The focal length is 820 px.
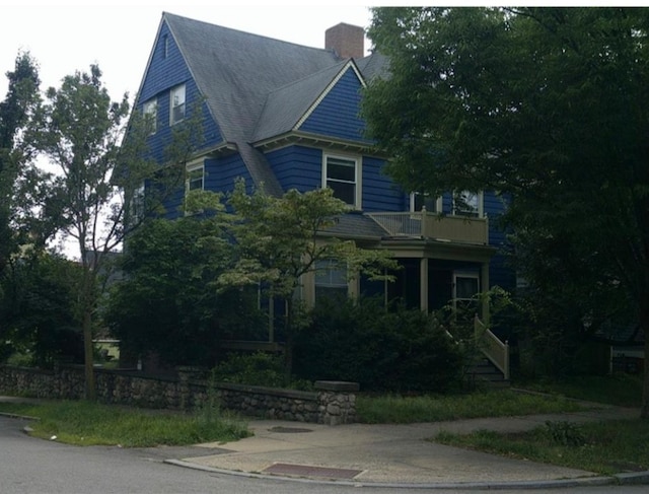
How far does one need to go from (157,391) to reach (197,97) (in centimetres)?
757

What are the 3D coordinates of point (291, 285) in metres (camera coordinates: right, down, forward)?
(-0.76, 0.88, 18.72)

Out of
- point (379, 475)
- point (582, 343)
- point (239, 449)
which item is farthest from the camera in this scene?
point (582, 343)

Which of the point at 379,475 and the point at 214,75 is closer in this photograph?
the point at 379,475

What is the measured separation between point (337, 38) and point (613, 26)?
2175 cm

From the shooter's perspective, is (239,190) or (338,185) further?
(338,185)

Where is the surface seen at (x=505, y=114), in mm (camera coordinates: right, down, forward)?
(3077, -2258, 13883)

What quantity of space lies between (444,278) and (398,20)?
1344cm

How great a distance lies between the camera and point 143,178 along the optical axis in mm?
19594

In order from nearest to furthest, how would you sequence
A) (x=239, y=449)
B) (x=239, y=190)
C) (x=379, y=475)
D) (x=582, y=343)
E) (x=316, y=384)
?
(x=379, y=475), (x=239, y=449), (x=316, y=384), (x=239, y=190), (x=582, y=343)

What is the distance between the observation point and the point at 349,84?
25109 millimetres

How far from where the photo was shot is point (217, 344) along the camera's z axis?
2169 centimetres

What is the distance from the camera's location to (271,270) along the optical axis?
18734 millimetres

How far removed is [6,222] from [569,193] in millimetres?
14849

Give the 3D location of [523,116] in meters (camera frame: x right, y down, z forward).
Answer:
(3.30, -2.17, 13.52)

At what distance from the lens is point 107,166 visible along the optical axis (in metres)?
19.3

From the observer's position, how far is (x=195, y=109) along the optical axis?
20625 mm

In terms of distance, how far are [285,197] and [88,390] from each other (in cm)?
696

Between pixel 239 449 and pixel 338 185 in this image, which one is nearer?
pixel 239 449

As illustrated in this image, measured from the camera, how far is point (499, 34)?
545 inches

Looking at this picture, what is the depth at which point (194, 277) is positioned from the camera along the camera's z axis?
779 inches

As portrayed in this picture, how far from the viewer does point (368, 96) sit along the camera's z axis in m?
15.6

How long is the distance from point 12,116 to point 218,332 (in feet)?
29.0
